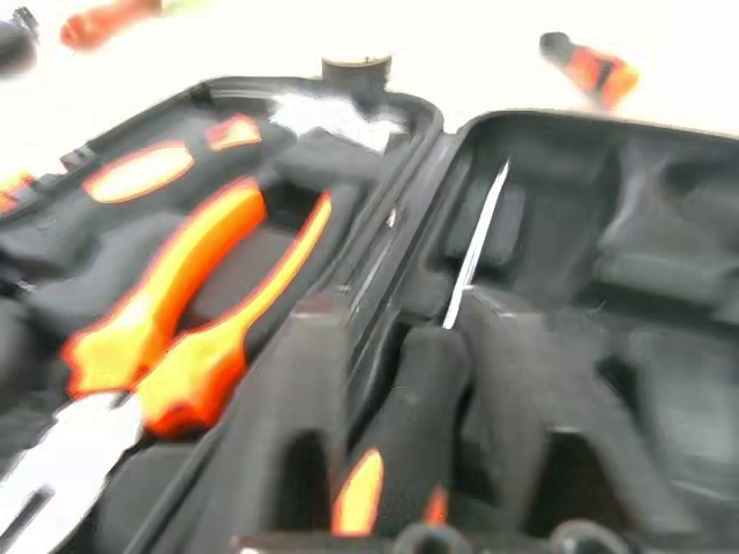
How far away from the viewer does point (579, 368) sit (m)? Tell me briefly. Point (579, 368) has a depth from the camera of 0.068 metres.
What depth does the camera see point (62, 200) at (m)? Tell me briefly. In camera coordinates, point (62, 200) has a depth of 0.170 metres.
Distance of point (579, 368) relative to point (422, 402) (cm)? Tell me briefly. Going straight from point (422, 402) to point (579, 368) covers 4.2 centimetres.
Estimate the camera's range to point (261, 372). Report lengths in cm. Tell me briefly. Point (261, 372) sits 7.0 centimetres from the camera.
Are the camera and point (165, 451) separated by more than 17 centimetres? No.
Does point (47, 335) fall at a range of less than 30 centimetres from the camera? Yes.
